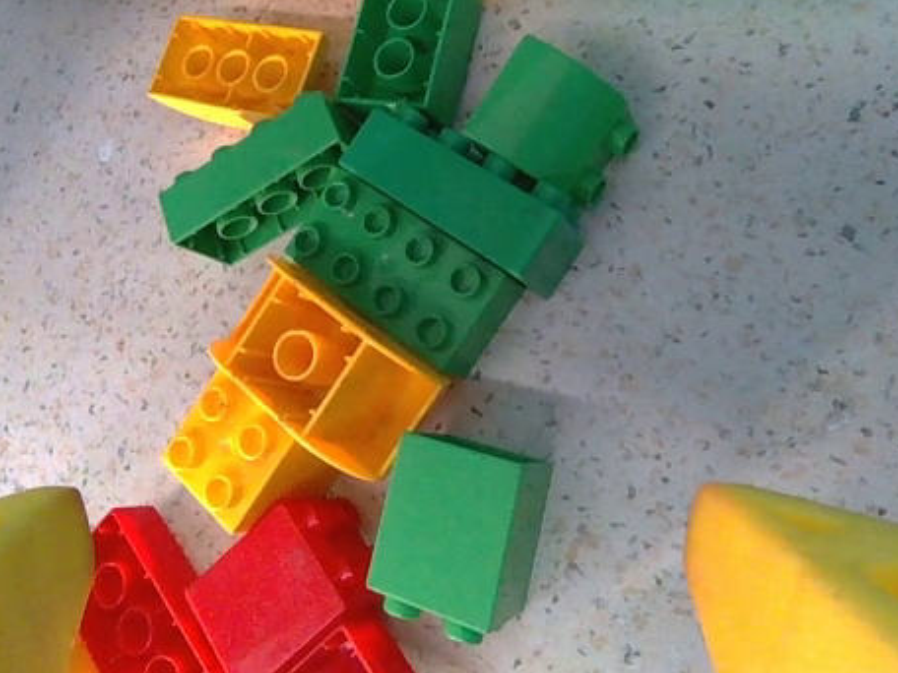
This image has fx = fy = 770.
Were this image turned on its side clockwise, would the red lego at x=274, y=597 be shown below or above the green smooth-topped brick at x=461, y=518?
above
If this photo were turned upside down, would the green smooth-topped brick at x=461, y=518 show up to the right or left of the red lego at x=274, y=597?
left
